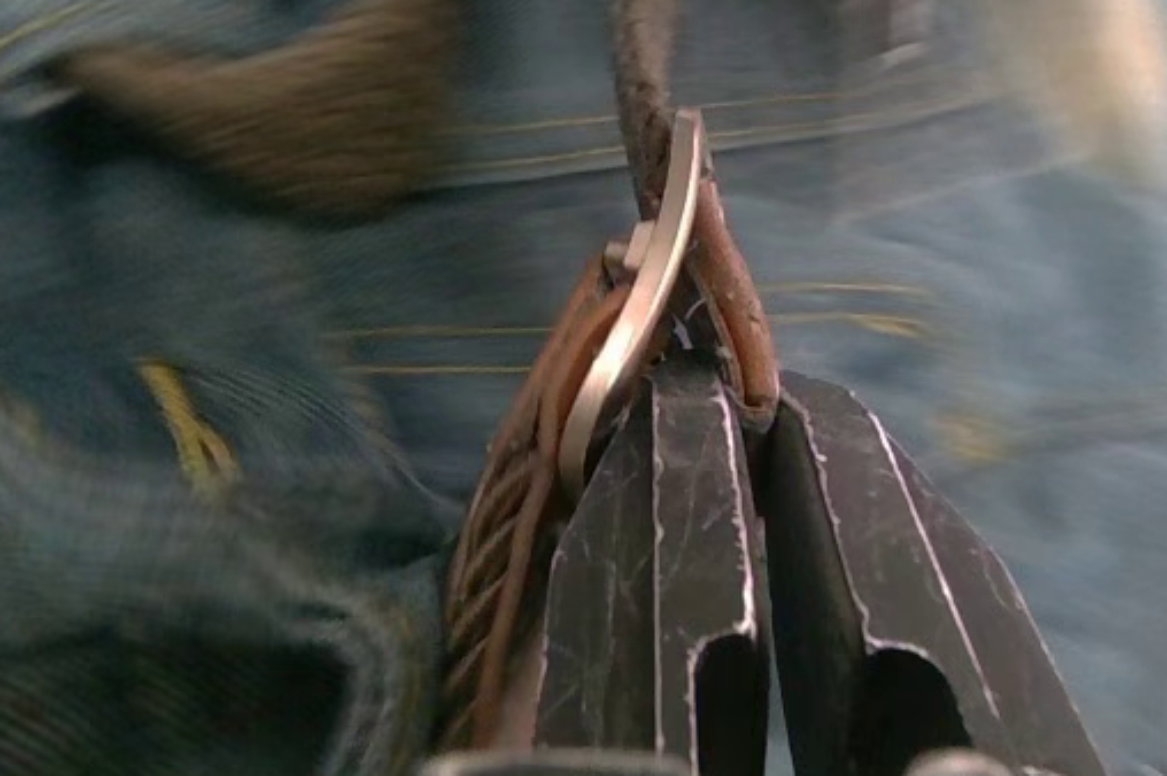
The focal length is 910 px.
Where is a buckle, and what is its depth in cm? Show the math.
Pixel: (644, 262)
Edge pixels: (561, 480), (699, 112)
Size in pixels = sqrt((699 - 561)**2 + (480 - 112)**2) = 393 px
Real size ~ 4.0 cm
Depth = focal length * real size / size in pixels = 910 * 4.0 / 393 = 9.3 cm
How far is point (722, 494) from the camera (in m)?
0.069
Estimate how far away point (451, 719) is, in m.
0.088
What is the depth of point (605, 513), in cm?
6.9
